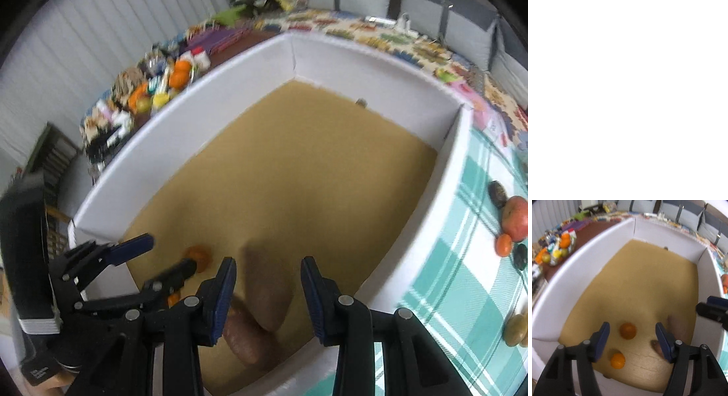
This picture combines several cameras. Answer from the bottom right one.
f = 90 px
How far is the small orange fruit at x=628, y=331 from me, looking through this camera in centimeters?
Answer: About 16.5 centimeters.
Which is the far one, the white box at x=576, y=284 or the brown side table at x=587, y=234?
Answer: The brown side table.
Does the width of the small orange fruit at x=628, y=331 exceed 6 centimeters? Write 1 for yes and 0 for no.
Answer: 0
